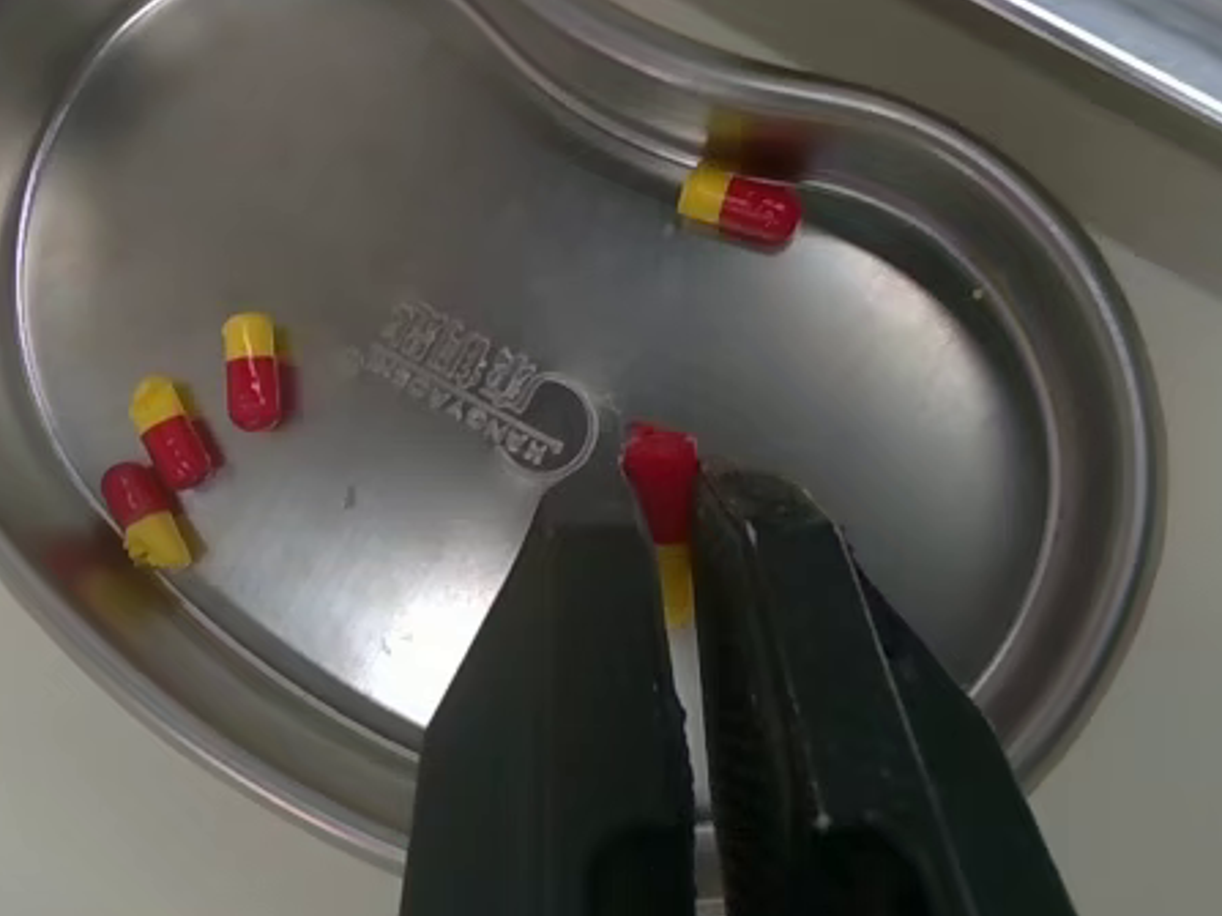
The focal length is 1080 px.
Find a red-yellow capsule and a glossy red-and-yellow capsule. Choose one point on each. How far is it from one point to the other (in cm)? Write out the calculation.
Red-yellow capsule: pixel (252, 362), depth ≈ 16.0 cm
Glossy red-and-yellow capsule: pixel (173, 441), depth ≈ 15.9 cm
Offset across the image ≈ 1.7 cm
Depth offset = 16.0 − 15.9 = 0.1 cm
Distance = √(offset across the image² + depth offset²) = √(1.7² + 0.1²) = 1.7 cm
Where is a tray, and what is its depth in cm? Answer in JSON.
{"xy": [266, 72], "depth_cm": 16.8}
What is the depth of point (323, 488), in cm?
16.1
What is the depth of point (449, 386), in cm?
15.9
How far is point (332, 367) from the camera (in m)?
0.163
